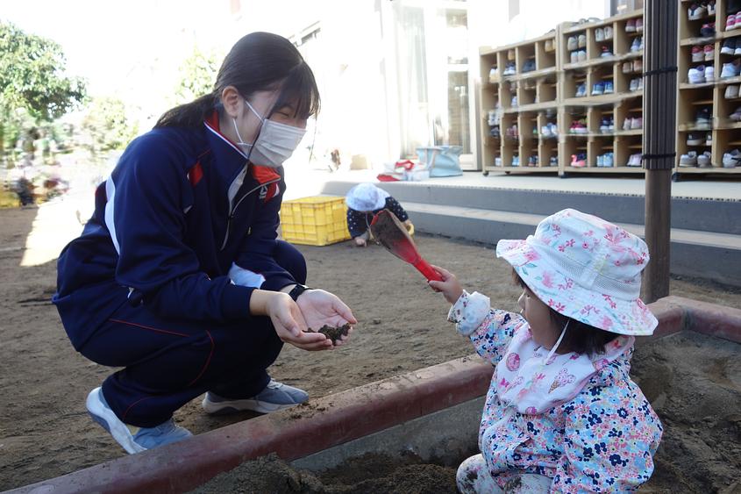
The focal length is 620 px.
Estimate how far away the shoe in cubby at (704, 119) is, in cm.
512.5
